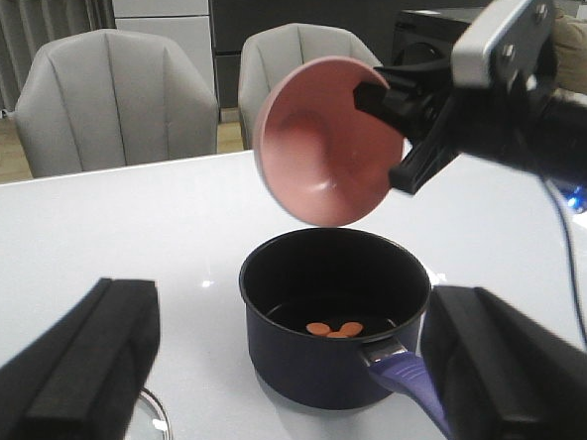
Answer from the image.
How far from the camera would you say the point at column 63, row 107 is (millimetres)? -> I'd estimate 1223 millimetres.
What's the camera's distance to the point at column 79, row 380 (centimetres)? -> Roughly 7.8 centimetres from the viewpoint.
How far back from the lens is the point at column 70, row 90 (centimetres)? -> 123.2 centimetres, roughly.
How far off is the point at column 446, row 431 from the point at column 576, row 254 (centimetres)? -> Around 42.9 centimetres.
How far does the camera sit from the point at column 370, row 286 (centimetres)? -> I'd estimate 50.9 centimetres.
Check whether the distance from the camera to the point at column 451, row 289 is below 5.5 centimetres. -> no
